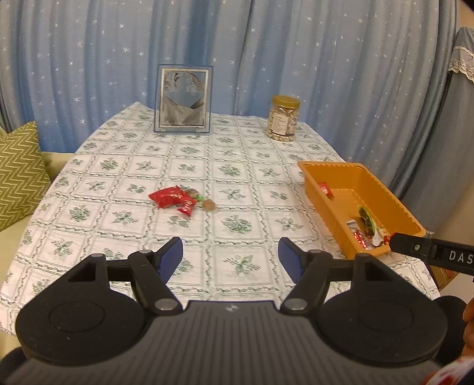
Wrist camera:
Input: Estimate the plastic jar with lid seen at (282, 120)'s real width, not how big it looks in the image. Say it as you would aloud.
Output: Ten centimetres
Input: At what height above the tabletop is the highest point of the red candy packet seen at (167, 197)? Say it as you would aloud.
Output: Three centimetres
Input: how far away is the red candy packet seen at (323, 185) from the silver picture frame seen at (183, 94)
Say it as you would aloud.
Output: Forty-eight centimetres
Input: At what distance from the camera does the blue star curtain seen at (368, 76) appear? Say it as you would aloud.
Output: Eighty-two centimetres
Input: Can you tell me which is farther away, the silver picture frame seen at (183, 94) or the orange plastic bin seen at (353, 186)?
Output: The silver picture frame
